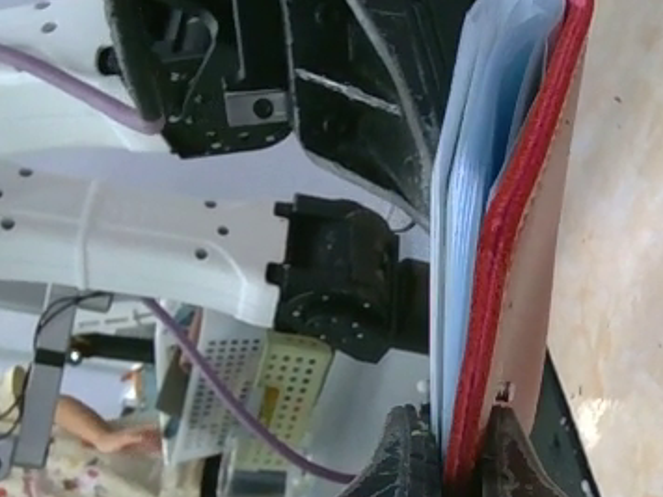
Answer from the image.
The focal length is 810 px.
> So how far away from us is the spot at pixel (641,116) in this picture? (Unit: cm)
41.8
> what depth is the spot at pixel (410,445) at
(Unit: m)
0.115
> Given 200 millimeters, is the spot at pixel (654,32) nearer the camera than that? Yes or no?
no
